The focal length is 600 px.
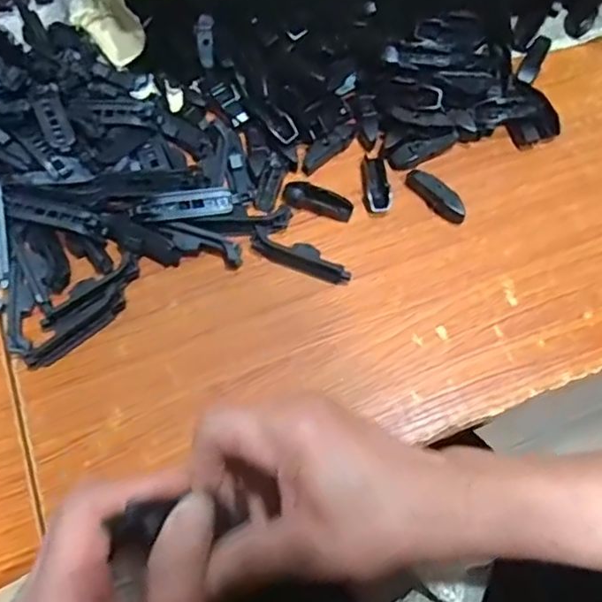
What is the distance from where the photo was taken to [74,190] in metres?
0.42

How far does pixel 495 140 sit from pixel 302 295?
0.20 meters

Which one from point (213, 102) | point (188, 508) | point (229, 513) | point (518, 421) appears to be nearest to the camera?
point (188, 508)

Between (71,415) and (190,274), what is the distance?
4.84 inches

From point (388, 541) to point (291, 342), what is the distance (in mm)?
181

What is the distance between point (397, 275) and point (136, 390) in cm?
19.5

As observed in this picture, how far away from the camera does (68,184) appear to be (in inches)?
16.40

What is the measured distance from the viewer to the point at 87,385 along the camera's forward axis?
0.40 metres

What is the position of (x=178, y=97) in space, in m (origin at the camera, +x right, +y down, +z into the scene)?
(-0.096, -0.159, 0.467)

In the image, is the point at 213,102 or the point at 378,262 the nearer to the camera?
the point at 378,262

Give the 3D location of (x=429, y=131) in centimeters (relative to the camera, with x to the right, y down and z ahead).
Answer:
(9.7, -12.8, 45.2)

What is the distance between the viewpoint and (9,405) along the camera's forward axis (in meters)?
0.39

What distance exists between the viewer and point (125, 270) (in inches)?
16.45

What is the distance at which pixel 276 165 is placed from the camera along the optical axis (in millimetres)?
452

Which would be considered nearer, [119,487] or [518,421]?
[119,487]

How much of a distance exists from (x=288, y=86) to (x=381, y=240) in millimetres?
137

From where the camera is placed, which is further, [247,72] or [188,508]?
[247,72]

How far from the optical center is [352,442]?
0.25 metres

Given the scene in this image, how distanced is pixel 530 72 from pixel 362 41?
14.1cm

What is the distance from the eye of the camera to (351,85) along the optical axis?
1.564 feet

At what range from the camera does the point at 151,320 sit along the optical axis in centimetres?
41.5

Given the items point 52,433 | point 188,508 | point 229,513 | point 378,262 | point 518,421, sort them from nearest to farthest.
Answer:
1. point 188,508
2. point 229,513
3. point 52,433
4. point 378,262
5. point 518,421

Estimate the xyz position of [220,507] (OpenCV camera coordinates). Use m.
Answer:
(-0.038, 0.098, 0.284)
